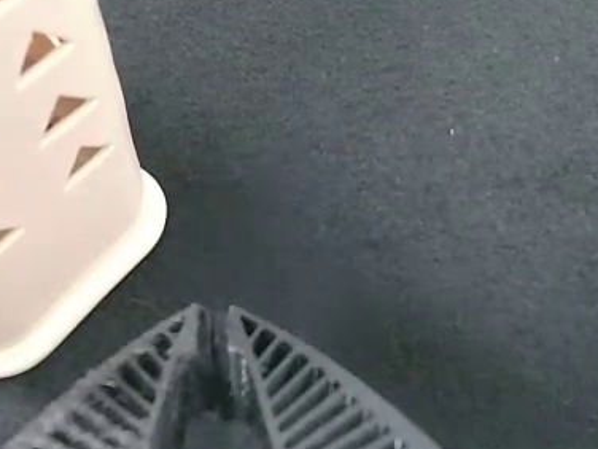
Query: depth from camera for the point at column 185, row 276
Tell me briefly.
Result: Depth: 18.5 cm.
Query: Say which is nearer to the lens: the point at column 116, row 405 or the point at column 469, row 279. Answer in a sentence.
Result: The point at column 116, row 405 is nearer the lens.
Query: Would the point at column 32, row 89 be more than 10 cm from the camera in this shot? Yes or no?
Result: yes
Query: Figure out whether the point at column 374, row 263 or the point at column 135, row 42 is nearer the camera. Tell me briefly.
Result: The point at column 374, row 263, I think.
